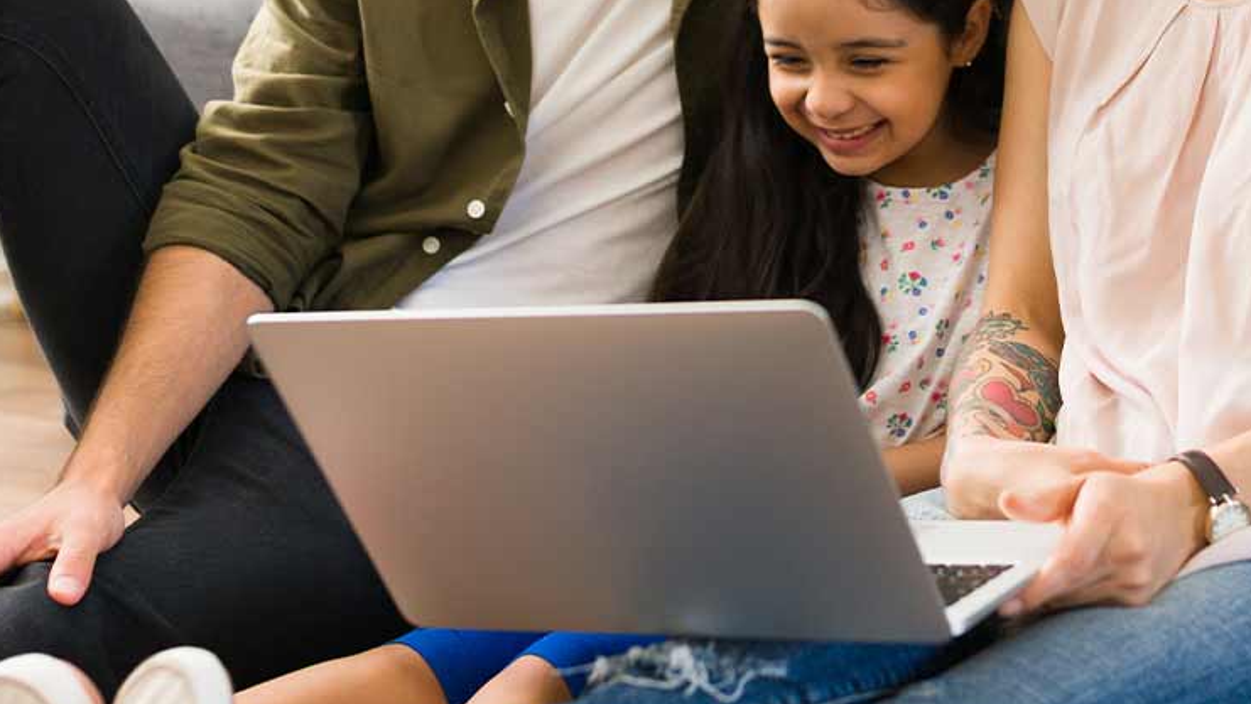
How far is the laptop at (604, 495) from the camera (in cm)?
102.4
